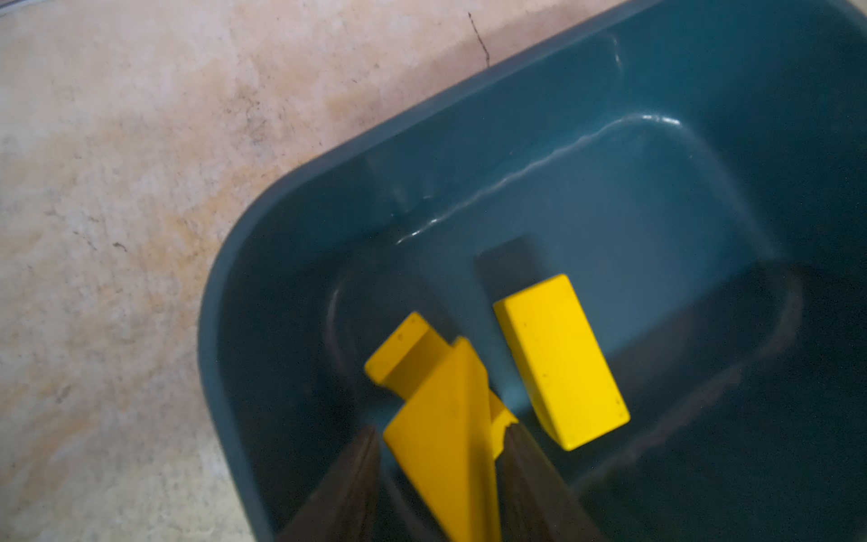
wrist-cam TCP alignment to the dark blue bin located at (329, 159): 0.033 m to the left, then 0.074 m up
wrist-cam TCP alignment to the notched yellow block: 0.013 m to the left, then 0.005 m up
wrist-cam TCP alignment to the yellow brick: 0.048 m to the right, then 0.004 m up
remaining stroke from the gripper tips to the yellow brick: 0.028 m
